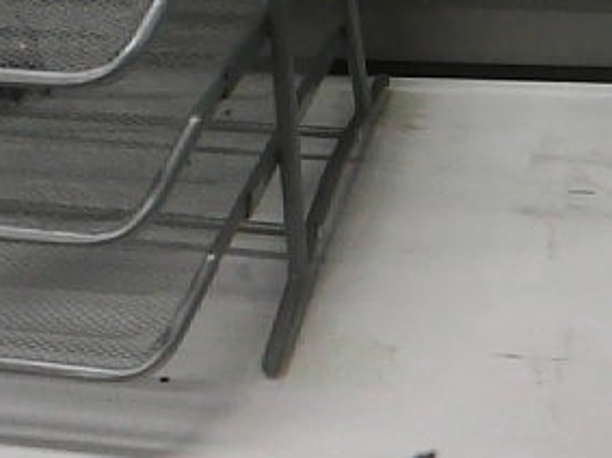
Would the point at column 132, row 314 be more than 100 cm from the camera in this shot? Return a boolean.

False

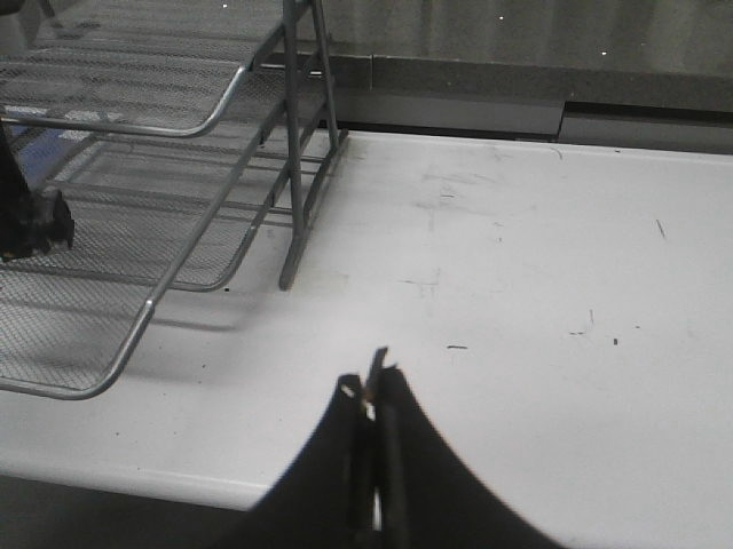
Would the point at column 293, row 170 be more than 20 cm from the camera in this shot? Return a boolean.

True

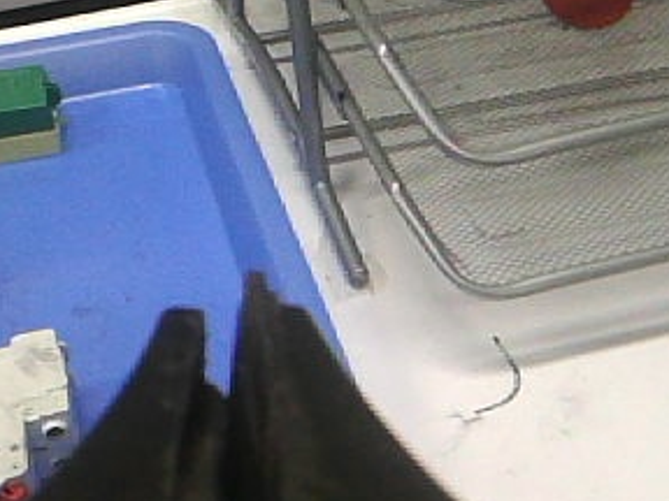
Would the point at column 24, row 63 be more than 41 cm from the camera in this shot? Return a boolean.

True

